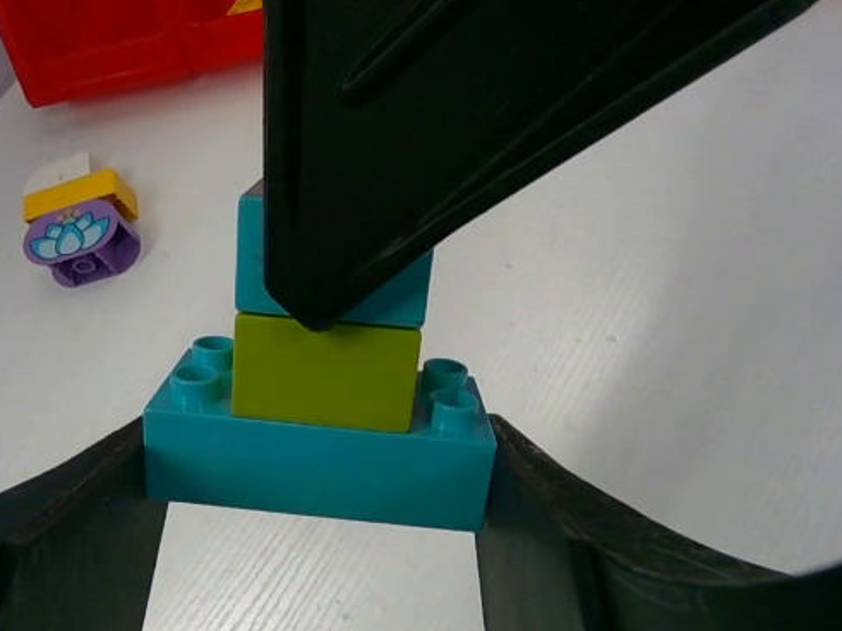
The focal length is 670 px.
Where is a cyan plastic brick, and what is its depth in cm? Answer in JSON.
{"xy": [422, 477], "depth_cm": 11.9}
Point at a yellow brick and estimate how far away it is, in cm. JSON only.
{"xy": [98, 186], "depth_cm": 41.5}
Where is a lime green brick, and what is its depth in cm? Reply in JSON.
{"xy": [347, 378], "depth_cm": 11.4}
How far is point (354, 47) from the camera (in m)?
0.082
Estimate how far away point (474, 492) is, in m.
0.120
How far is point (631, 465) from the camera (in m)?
0.322
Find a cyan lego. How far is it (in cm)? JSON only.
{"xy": [400, 302], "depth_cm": 11.0}
